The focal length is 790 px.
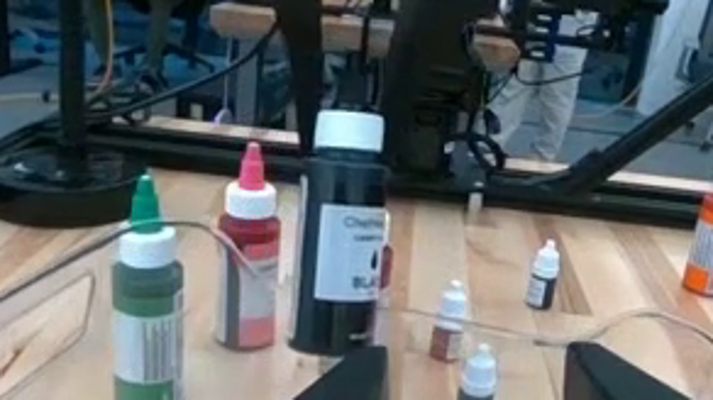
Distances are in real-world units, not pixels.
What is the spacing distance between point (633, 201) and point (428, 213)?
0.707ft

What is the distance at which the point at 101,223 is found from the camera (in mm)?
640

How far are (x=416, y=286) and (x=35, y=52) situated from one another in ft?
14.584

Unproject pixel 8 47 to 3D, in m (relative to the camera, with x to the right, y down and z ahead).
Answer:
(-1.832, -0.800, 4.360)

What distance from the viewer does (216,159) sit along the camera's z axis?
2.577ft

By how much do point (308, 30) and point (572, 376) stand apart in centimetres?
22.4

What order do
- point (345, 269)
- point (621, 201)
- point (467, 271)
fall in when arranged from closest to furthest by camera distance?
1. point (345, 269)
2. point (467, 271)
3. point (621, 201)

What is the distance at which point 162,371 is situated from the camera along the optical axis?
1.280 feet

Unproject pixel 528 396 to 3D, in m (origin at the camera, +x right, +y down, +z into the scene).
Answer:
(0.100, 0.114, 0.446)

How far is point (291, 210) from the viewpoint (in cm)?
70.4

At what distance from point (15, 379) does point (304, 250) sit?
0.210 meters

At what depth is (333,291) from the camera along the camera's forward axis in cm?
30.4

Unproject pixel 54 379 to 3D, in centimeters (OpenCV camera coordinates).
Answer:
(-15.9, 9.6, 42.5)

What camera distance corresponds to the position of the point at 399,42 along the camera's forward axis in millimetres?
309

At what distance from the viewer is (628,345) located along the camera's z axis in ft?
1.702

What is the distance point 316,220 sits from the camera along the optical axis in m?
0.302

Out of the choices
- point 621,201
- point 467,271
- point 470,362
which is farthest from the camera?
point 621,201

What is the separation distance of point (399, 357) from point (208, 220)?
0.821ft

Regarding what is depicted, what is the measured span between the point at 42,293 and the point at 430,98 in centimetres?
31.8

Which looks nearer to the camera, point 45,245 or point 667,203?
point 45,245

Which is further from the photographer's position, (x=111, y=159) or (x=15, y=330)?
(x=111, y=159)

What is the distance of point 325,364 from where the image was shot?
1.460 feet
